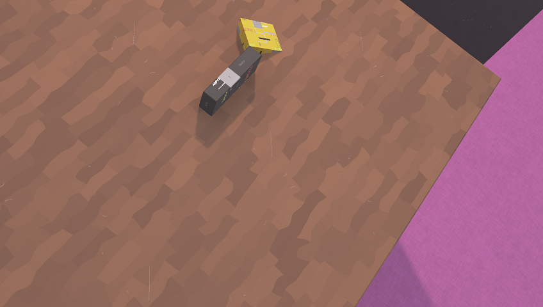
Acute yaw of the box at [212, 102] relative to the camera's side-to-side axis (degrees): 54
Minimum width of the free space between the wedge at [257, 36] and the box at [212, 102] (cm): 1.1
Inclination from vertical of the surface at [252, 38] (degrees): 67
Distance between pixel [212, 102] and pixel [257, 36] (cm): 13.5
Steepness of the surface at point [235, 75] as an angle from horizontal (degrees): 0
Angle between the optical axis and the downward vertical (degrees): 29
